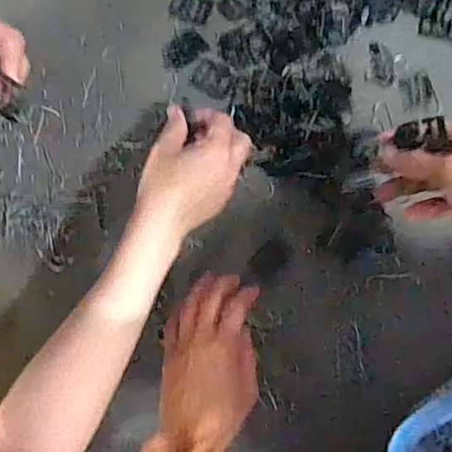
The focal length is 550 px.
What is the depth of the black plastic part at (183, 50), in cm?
53.0
